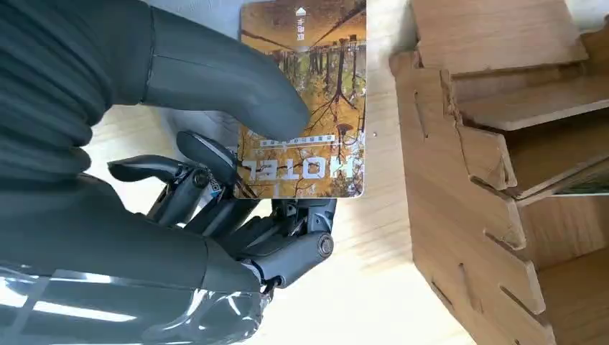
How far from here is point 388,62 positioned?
0.635 ft
